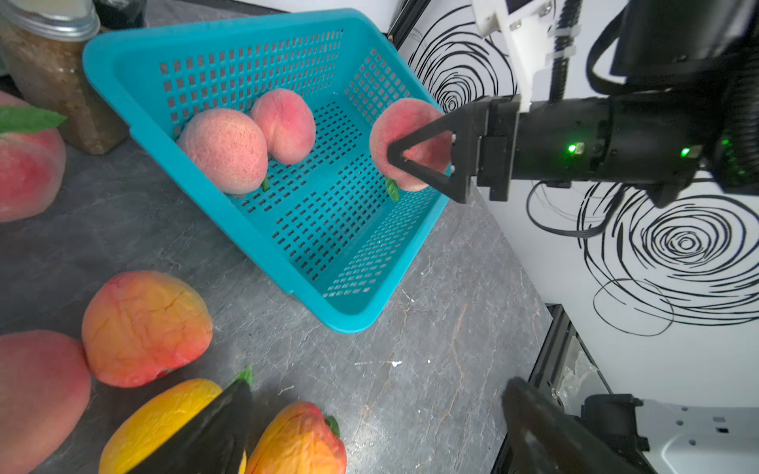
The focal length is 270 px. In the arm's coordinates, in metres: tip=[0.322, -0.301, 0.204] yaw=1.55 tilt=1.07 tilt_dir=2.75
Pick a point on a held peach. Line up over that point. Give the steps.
Held peach: pixel (404, 123)
Going straight down, the gripper lands at: (255, 390)
Gap right in the image ≈ 0.050 m
Gap up in the image ≈ 0.197 m
Image right, in the arm's axes = (cos(yaw), sin(yaw)) = (cos(1.55), sin(1.55)) = (0.021, 1.000)
Image up, in the arm's axes = (-sin(yaw), cos(yaw)) = (-1.000, 0.021)
Move = gap right · image right + gap up · image up = 0.050 · (0.021, 1.000) + 0.197 · (-1.000, 0.021) = (-0.196, 0.054) m
New position = tip + move = (0.322, -0.301) + (-0.196, 0.054) = (0.126, -0.247) m
Distance to move = √((-0.196)² + 0.054²) = 0.203 m
Lined up already (within 0.02 m)? 0.203 ≥ 0.02, so no
